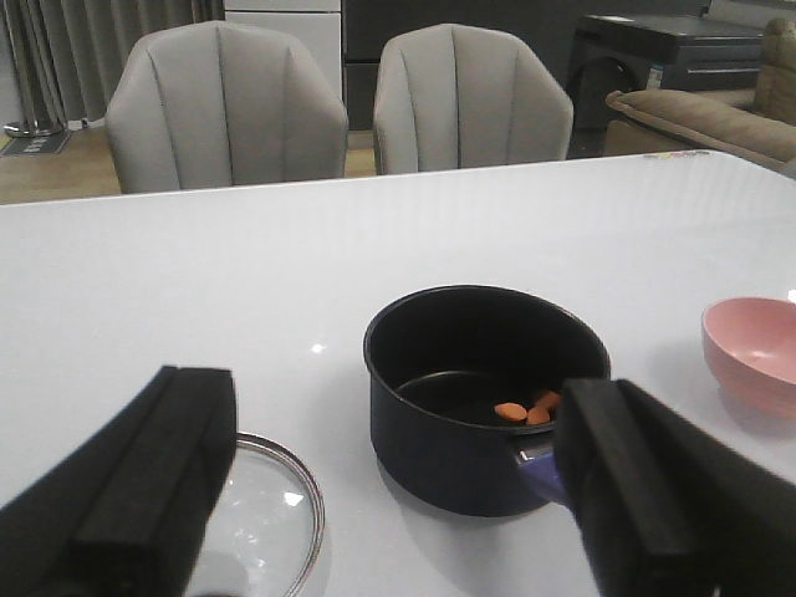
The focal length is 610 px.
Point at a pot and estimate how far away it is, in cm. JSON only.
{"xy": [452, 351], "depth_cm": 51.7}
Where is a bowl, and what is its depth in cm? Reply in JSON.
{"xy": [748, 330], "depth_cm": 54.6}
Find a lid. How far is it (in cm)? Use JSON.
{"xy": [264, 534], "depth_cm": 39.3}
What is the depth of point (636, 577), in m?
0.076
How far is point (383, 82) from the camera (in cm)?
132.2
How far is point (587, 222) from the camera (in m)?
0.842
